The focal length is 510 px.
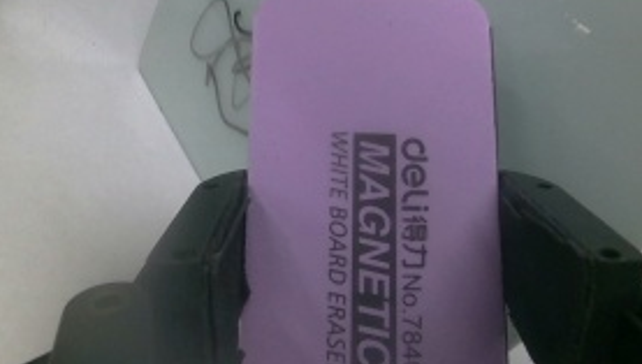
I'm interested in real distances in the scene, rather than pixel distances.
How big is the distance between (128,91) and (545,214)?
22.8 cm

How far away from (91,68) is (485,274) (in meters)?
0.242

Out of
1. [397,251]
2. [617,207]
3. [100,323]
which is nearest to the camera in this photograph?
[100,323]

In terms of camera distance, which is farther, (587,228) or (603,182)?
(603,182)

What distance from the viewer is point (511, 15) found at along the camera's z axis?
0.400ft

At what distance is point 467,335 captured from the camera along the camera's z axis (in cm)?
7.9

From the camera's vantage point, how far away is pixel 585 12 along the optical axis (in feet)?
0.361

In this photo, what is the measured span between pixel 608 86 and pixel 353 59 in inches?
2.37

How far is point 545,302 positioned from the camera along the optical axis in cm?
7.4

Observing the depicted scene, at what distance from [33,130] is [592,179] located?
22.7 centimetres

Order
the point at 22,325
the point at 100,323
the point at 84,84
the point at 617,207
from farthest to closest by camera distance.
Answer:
the point at 84,84, the point at 22,325, the point at 617,207, the point at 100,323

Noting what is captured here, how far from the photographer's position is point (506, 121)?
0.391 ft

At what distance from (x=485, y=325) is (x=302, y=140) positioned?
0.042 m

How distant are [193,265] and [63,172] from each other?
0.180 metres

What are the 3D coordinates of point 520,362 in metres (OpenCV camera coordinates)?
(0.079, 0.072, 0.199)

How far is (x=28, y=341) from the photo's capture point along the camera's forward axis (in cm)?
17.5

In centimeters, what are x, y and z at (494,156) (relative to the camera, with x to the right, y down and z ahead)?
(2.9, -0.4, 8.4)

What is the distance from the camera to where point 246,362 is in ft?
0.263

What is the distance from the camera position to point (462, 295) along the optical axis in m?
0.080

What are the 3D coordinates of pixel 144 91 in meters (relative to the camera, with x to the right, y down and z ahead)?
(-0.090, -0.046, 0.257)

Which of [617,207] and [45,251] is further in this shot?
[45,251]

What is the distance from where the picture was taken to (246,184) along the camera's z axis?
0.088 m
